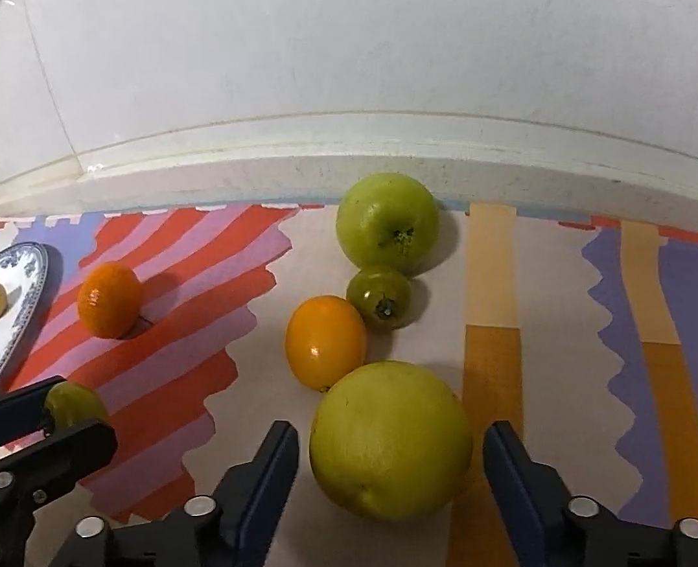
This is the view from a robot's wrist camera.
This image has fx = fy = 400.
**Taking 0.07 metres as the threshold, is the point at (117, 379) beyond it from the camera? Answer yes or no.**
Yes

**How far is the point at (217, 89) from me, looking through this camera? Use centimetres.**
That's 21.4 centimetres.

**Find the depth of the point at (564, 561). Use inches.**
Estimated at 2.1 inches.

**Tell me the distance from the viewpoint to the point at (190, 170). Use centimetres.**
Somewhere near 24.2 centimetres.

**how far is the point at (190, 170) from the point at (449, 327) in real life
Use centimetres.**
19.0 centimetres or so.

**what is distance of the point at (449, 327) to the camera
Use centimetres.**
It's roughly 17.1 centimetres from the lens.

